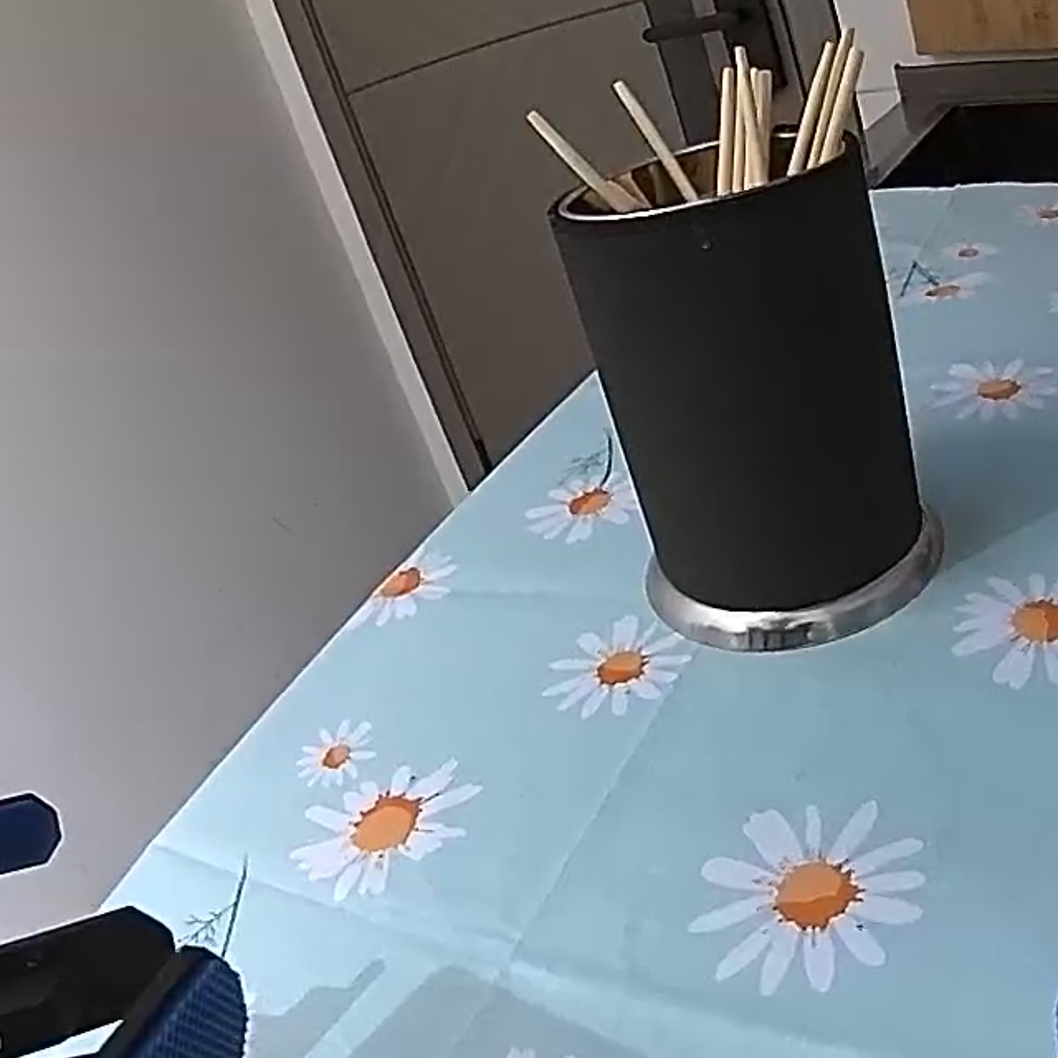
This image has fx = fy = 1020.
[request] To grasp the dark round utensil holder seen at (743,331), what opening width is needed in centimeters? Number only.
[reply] 10.0
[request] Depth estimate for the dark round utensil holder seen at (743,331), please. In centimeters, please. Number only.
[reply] 29.5
